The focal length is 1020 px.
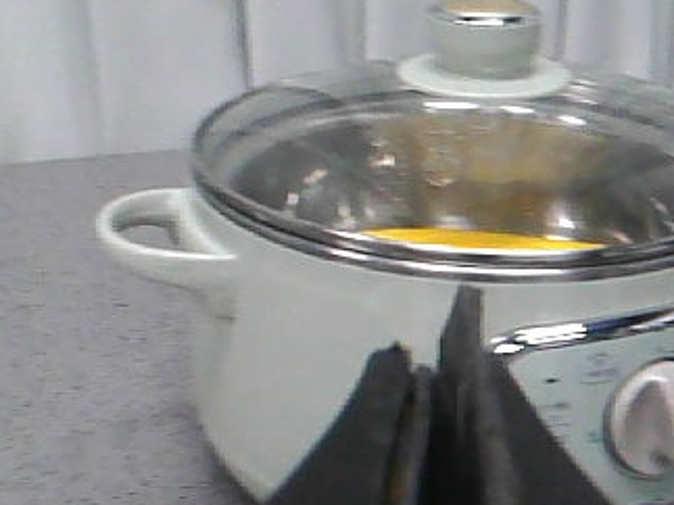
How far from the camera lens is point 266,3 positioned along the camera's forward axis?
0.805 m

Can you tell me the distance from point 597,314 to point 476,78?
117mm

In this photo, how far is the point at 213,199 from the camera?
1.224 ft

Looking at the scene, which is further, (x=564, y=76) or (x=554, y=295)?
(x=564, y=76)

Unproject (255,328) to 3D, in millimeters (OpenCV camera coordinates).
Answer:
(-28, 26, 364)

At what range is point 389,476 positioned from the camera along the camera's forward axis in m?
0.093

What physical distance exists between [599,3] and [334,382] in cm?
65.5

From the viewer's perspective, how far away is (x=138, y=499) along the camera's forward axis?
43.9cm

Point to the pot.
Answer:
[311, 341]

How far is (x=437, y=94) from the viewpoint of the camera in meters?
0.386

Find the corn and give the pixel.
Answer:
(480, 241)

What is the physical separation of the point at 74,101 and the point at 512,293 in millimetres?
564

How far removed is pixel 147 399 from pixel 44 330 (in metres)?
0.096

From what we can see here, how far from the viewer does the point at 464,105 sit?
396 millimetres

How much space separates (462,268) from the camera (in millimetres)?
319

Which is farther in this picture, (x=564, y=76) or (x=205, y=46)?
(x=205, y=46)

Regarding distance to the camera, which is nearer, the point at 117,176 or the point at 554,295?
the point at 554,295

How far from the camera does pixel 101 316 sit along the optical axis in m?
0.586

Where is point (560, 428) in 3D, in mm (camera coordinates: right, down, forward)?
(71, 56, 326)

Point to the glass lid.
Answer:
(485, 155)
